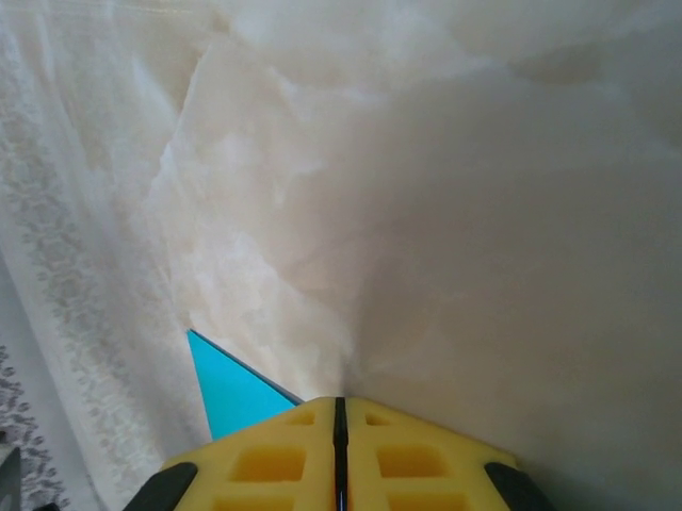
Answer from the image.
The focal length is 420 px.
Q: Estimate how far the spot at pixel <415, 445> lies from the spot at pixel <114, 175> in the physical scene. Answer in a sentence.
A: They're about 14 cm apart.
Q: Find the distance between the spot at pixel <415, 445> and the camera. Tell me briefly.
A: Somewhere near 7 cm.
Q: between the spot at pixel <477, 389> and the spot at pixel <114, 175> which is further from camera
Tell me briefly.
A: Farther: the spot at pixel <114, 175>
